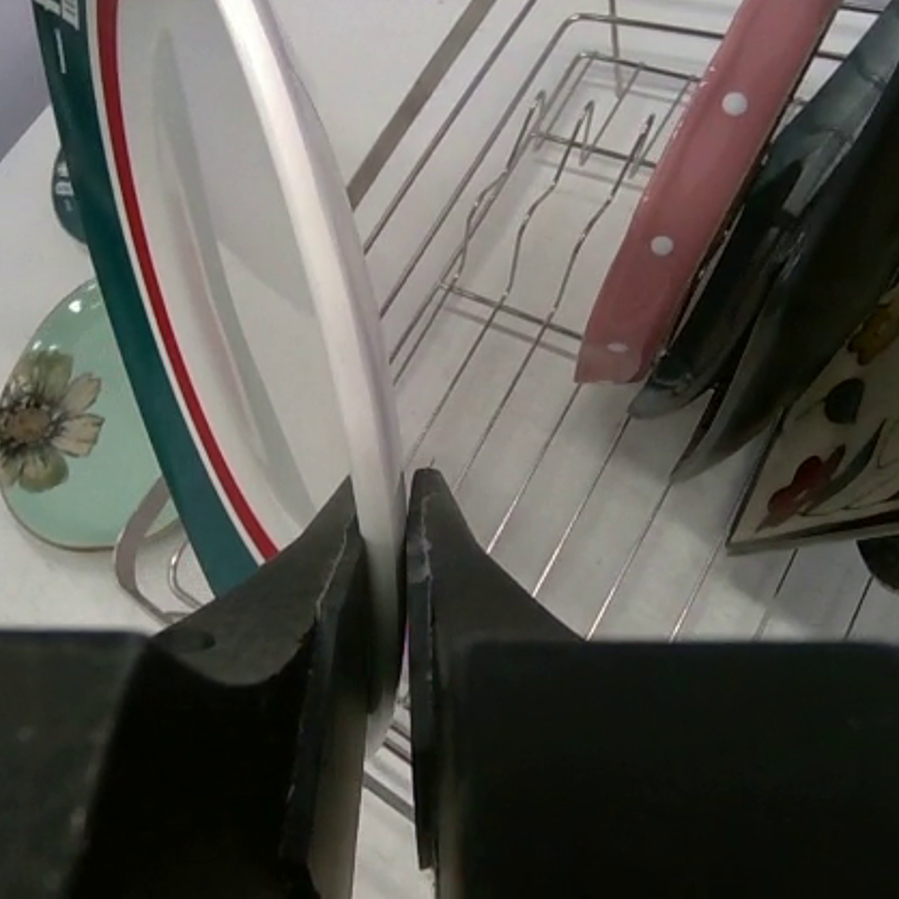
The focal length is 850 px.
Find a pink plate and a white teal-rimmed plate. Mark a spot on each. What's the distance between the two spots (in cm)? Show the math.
Pink plate: at (730, 119), depth ≈ 25.6 cm
White teal-rimmed plate: at (209, 190), depth ≈ 21.0 cm
Gap in the image plane ≈ 15.0 cm
Depth gap = 25.6 - 21.0 = 4.6 cm
Straight-line distance = sqrt(gap in the image plane^2 + depth gap^2) = sqrt(15.0^2 + 4.6^2) = 15.7 cm
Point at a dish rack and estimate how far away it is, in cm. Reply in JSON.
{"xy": [497, 190], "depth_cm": 50.3}
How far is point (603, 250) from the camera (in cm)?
46.6
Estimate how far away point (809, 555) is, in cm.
36.9
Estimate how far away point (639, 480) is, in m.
0.408
